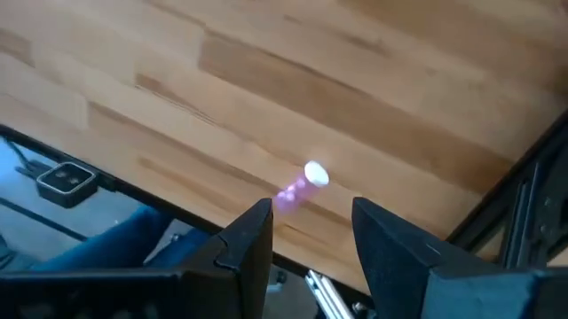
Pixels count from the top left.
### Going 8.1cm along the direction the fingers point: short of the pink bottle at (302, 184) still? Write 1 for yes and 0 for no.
1

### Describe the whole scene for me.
A black two-finger gripper is over a wood-plank tabletop, with a small pink cylindrical item with a white end lying near the fingertips. Someone's legs in blue pants are partly visible past the table edge at lower left, and there are black frame-like parts along the right side.

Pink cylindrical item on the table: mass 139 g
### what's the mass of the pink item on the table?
The pink item's mass is 139 g.

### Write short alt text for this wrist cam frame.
Black gripper above a wooden tabletop with a small pink and white cylinder

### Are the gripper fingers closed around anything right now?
No, they're open and empty.

